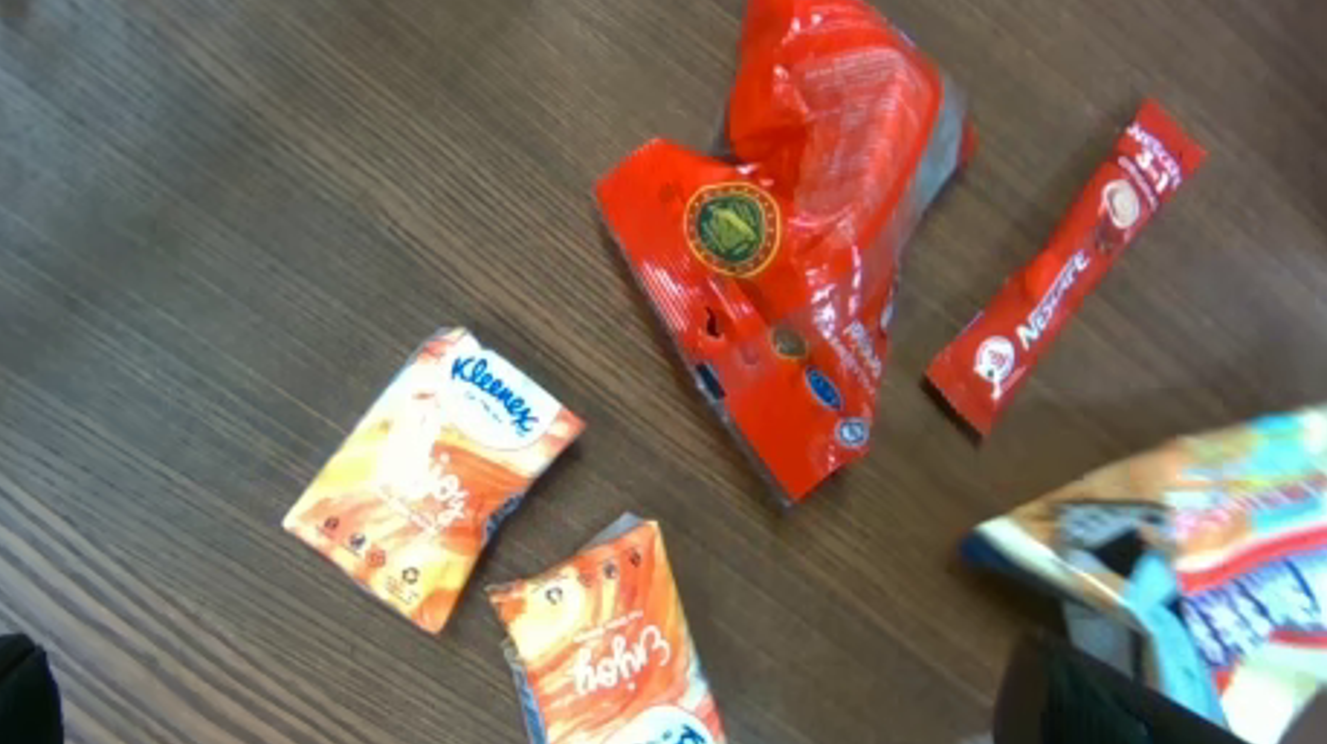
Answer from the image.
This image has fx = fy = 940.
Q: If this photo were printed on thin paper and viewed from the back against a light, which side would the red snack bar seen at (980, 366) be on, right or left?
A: left
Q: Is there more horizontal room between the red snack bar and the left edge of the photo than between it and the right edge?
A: yes
